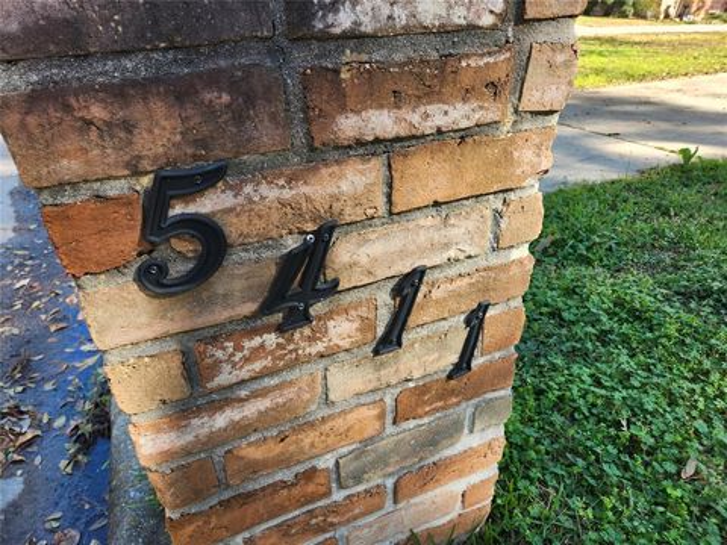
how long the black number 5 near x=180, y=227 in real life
10.3 centimeters
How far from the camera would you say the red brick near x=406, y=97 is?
65.1 centimeters
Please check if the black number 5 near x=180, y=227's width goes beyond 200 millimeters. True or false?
false
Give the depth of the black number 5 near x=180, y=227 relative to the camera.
60.0 centimeters
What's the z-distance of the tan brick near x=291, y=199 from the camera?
64.6 centimeters
